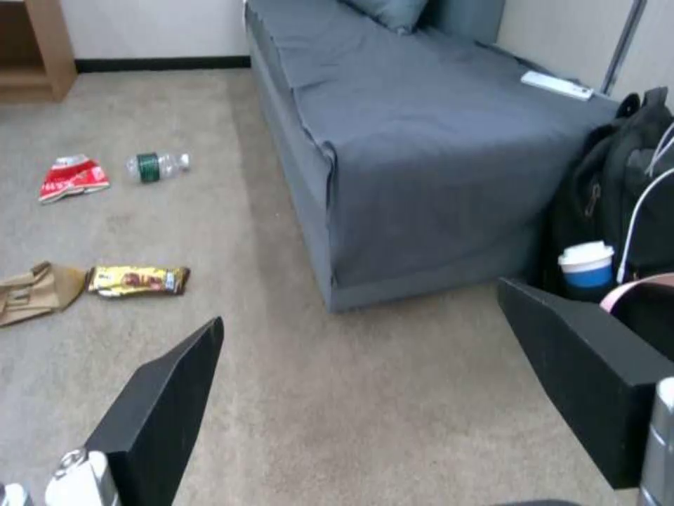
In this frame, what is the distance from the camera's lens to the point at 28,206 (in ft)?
3.065

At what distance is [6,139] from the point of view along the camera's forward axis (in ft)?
3.822

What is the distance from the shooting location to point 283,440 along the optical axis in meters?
0.570

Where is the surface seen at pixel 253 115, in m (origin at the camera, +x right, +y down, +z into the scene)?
(-0.354, -0.423, 1.448)

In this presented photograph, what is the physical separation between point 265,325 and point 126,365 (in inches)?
10.35

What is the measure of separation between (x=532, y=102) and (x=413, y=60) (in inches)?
12.45

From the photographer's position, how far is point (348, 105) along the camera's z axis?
2.245 ft

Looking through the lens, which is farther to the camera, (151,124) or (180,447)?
(151,124)

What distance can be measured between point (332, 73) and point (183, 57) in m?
1.295

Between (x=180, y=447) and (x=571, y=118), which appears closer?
(x=180, y=447)

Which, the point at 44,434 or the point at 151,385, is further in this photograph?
the point at 44,434

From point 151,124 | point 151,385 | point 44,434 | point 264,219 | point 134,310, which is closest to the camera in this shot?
point 151,385

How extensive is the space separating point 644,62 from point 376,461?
0.923 m

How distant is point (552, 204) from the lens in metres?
0.728

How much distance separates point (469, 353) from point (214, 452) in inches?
19.79

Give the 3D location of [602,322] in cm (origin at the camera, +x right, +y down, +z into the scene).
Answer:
(7.2, 1.5, 9.2)

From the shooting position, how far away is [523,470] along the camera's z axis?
22.22 inches

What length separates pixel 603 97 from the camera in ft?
2.717

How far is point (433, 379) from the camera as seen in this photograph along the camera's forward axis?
2.189ft

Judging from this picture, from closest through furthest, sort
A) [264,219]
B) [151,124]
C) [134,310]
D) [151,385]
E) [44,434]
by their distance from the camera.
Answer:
[151,385], [44,434], [134,310], [264,219], [151,124]

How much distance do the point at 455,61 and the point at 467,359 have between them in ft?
2.061

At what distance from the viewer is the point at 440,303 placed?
0.798 metres

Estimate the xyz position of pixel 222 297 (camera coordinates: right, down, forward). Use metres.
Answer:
(-0.257, 0.081, 0.769)
